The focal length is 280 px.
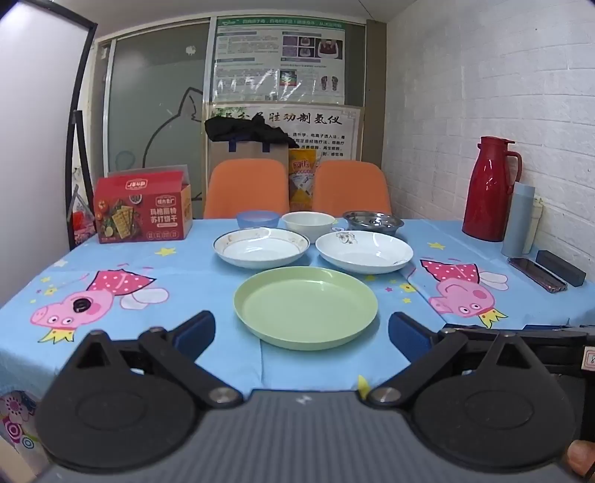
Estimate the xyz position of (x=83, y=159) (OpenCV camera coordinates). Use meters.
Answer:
(-0.666, -0.262, 0.593)

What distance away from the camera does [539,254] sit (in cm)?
51.4

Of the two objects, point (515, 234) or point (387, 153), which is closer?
point (515, 234)

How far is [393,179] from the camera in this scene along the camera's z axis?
1511 millimetres

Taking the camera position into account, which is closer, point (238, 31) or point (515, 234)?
point (515, 234)

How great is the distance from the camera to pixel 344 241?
57.3 cm

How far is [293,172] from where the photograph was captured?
1.521 m

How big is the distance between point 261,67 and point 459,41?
1.102 meters

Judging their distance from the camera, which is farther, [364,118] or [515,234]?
[364,118]

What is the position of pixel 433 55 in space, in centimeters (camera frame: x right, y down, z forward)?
(57.2, -87.0, 93.9)

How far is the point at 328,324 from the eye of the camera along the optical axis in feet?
1.069

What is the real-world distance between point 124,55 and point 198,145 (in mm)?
919

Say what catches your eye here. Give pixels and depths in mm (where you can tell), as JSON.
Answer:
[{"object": "green plate", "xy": [305, 306], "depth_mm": 364}, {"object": "steel bowl", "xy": [373, 221]}, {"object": "blue bowl", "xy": [258, 219]}, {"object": "grey drawing", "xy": [346, 237], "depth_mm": 579}, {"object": "red cracker box", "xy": [143, 207], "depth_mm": 537}, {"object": "white bowl", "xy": [308, 222]}]

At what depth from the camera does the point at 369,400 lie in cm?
5.9

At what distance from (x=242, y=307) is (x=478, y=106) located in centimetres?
98.4

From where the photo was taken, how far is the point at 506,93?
60.2 centimetres

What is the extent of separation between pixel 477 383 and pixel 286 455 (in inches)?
2.01

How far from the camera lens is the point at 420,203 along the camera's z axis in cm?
122.5
